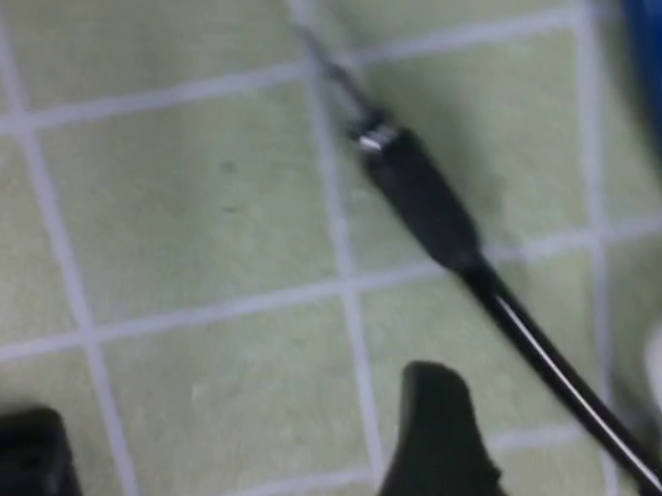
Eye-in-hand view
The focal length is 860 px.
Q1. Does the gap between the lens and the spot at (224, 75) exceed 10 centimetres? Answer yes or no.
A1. Yes.

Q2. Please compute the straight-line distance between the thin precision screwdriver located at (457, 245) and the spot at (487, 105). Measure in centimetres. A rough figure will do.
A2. They're about 3 centimetres apart.

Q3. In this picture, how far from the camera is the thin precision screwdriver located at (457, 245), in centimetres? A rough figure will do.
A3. That's 16 centimetres.

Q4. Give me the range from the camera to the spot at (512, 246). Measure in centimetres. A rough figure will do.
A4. Maybe 17 centimetres.

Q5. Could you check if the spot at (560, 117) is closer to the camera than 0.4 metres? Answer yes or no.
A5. Yes.

